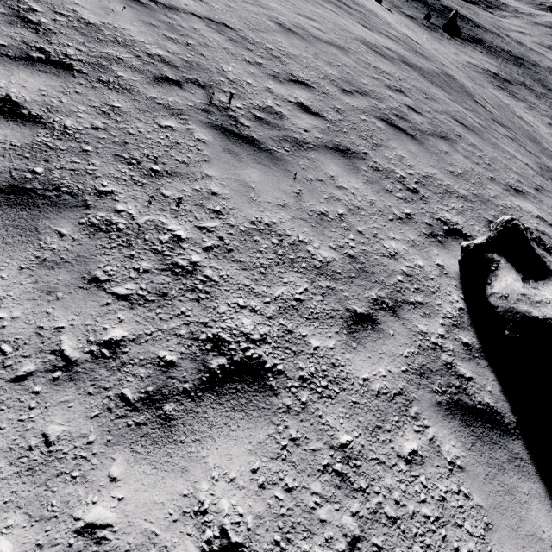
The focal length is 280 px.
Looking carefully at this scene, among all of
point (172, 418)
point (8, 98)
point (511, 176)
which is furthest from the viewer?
point (511, 176)

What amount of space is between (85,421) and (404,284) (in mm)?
3173

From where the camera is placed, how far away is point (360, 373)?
236cm

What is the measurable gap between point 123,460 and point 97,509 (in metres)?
0.22

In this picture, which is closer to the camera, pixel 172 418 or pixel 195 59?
pixel 172 418

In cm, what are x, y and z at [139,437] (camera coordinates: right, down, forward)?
(-79, 94, 160)

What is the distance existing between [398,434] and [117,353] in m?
2.16

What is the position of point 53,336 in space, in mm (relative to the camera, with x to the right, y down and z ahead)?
(-1405, 383, 1739)

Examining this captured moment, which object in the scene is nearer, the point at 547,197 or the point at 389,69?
the point at 547,197

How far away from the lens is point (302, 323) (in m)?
2.45

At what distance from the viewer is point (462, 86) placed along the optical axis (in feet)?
43.7

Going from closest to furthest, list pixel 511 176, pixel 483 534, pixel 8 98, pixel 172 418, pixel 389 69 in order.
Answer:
pixel 172 418, pixel 483 534, pixel 8 98, pixel 511 176, pixel 389 69

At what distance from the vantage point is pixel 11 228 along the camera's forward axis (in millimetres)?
2020

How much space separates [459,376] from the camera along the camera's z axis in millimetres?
2711

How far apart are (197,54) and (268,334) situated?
4966 millimetres

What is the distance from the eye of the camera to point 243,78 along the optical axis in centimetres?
475

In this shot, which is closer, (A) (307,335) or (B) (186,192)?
(A) (307,335)

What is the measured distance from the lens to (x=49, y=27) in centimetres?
358

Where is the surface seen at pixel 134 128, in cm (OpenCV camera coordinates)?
(-159, -165, 309)

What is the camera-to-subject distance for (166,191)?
9.05ft

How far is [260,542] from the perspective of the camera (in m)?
1.52

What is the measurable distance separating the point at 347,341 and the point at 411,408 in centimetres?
75

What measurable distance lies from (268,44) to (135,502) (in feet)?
25.7
